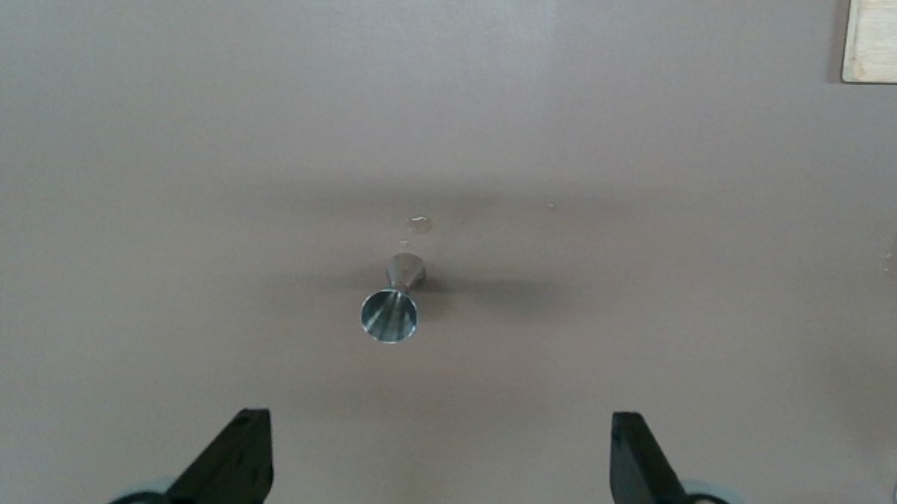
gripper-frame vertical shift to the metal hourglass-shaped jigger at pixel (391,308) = Down: 2.1 inches.
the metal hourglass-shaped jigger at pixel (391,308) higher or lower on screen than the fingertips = Higher.
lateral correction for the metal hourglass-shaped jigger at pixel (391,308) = Left.
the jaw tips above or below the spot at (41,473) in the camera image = Above.
